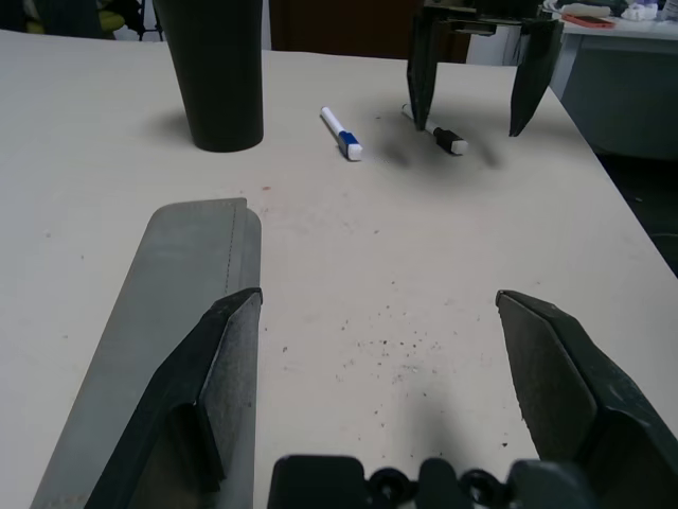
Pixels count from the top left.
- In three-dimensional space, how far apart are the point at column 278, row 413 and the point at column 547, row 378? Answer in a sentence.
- That's roughly 0.10 metres.
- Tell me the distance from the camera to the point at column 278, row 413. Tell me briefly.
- Looks like 0.16 metres.
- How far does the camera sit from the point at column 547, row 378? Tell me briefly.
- 0.09 metres, roughly.
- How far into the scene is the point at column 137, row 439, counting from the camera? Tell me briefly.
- Roughly 0.07 metres from the viewpoint.
